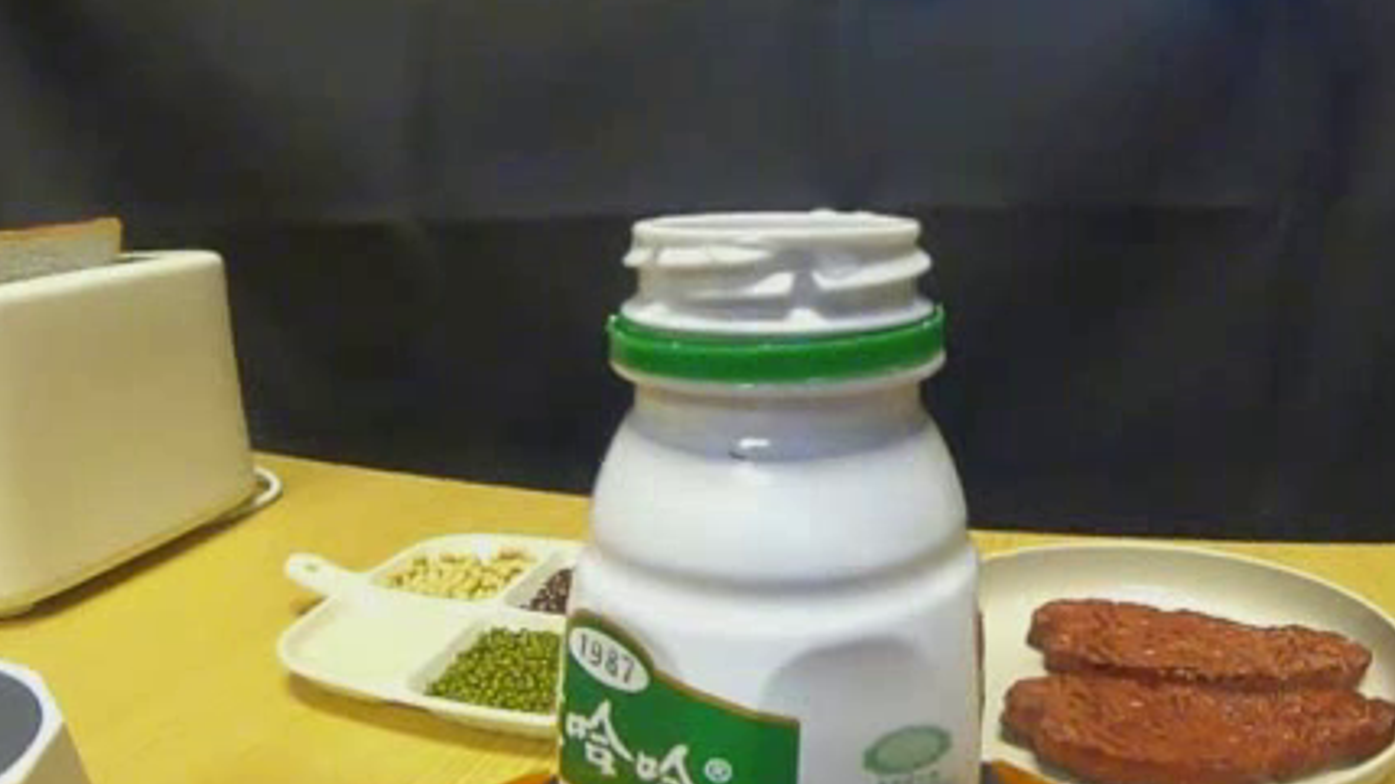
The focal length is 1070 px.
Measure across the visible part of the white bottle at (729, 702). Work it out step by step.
True size ≈ 4.6 cm
Opposite edges: (560, 702), (977, 702)
Size in the image = 977 - 560 = 417 px
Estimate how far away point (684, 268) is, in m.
0.11
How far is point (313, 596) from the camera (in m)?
0.46
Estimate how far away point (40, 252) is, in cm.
48.3
